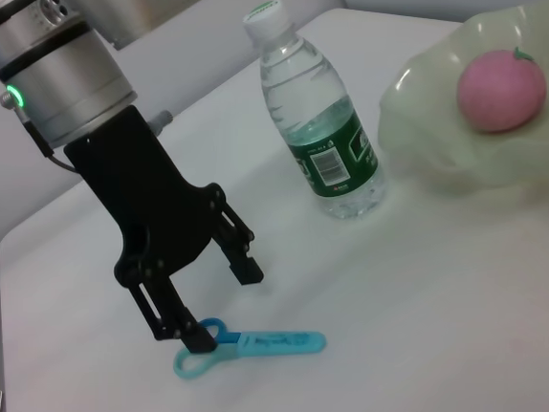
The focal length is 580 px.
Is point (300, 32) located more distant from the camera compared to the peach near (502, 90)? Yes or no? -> Yes.
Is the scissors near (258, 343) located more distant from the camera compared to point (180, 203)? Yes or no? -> Yes.
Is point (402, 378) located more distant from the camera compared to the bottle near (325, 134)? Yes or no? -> No.
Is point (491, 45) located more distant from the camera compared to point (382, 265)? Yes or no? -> Yes.
